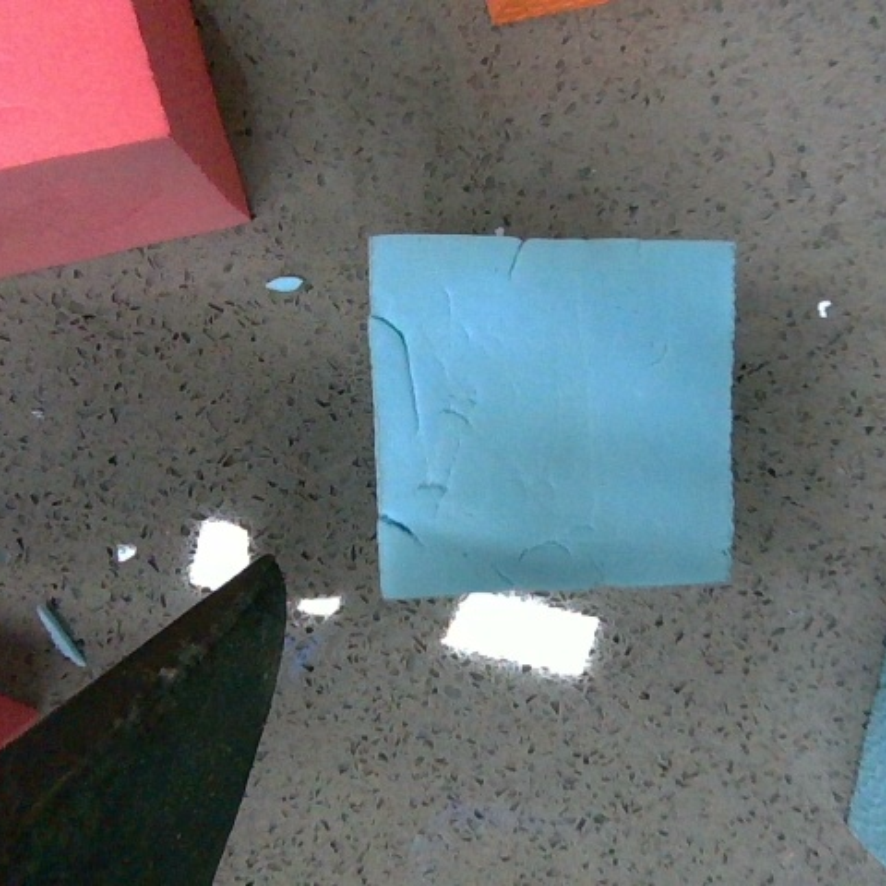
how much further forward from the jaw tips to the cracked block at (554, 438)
Approximately 29 mm.
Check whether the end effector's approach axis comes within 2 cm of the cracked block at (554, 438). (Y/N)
Y
